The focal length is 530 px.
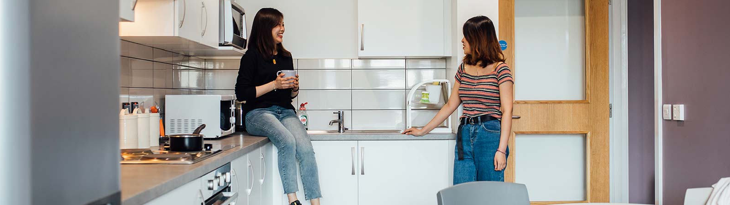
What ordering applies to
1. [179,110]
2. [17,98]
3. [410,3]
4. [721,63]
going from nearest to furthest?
[17,98] → [721,63] → [179,110] → [410,3]

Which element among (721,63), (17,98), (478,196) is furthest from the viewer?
(721,63)

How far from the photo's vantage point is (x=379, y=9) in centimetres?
324

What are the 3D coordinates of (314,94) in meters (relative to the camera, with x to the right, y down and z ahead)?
(-0.33, -0.05, 3.51)

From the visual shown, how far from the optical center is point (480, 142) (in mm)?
2492

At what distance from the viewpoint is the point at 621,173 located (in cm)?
329

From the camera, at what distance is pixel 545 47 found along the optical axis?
10.8 feet

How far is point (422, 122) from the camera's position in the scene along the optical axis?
138 inches

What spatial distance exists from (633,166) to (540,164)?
594 mm

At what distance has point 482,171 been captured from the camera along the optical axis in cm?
251

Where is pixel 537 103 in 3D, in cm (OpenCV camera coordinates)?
(104, 1, 318)

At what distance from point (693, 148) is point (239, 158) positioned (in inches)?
79.9

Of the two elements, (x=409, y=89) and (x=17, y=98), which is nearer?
(x=17, y=98)

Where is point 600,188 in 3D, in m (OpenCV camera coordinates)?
(1.44, 0.53, 3.22)

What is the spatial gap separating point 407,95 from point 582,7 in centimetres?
122

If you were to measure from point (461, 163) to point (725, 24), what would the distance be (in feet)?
4.06

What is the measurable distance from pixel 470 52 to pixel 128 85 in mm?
1586

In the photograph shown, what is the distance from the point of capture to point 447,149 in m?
3.04

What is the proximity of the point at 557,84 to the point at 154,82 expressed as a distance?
7.67 feet

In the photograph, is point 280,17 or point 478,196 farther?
point 280,17

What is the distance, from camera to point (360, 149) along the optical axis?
305 centimetres

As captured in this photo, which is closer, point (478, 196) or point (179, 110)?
point (478, 196)

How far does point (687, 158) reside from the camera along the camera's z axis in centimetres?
246
